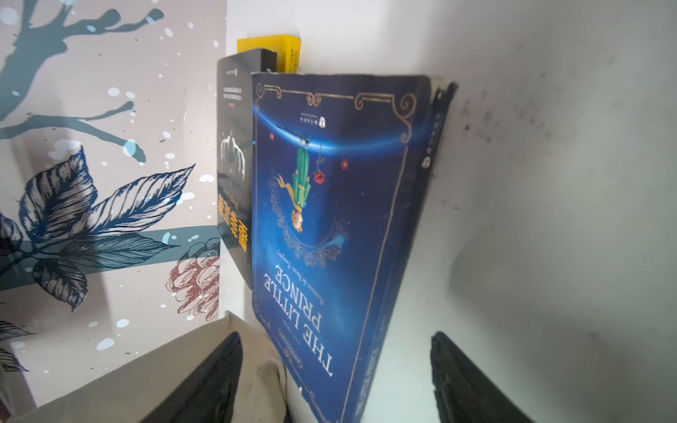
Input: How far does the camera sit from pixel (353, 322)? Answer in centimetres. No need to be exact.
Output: 13
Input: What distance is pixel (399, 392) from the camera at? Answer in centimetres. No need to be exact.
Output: 14
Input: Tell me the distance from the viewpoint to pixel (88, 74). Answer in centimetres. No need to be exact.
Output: 36
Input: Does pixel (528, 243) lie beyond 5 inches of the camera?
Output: Nope
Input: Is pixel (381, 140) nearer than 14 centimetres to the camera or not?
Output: Yep
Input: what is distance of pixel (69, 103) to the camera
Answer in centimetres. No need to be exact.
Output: 37
